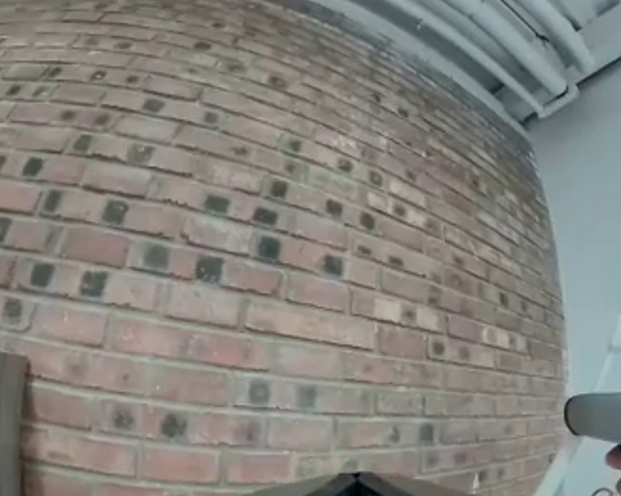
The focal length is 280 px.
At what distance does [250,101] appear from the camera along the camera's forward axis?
62.1cm

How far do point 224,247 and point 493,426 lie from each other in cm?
70.3

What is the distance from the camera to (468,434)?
468 mm

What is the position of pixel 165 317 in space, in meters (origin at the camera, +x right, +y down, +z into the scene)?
(-0.211, 0.089, 0.395)

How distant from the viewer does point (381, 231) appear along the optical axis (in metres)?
0.596

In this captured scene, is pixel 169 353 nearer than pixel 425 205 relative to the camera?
Yes

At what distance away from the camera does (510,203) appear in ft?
2.898

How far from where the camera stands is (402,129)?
0.777 m

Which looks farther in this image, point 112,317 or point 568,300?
point 568,300

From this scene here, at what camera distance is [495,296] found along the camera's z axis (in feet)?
2.180

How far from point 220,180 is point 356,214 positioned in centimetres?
26.2

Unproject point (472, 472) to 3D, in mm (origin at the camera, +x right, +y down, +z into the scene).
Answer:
(354, 478, 432)

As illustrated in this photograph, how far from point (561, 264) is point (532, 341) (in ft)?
1.527

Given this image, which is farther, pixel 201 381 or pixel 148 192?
pixel 148 192

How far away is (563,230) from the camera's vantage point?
94.5cm

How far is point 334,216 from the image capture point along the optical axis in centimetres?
56.8

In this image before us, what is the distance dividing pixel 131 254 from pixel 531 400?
98.9cm
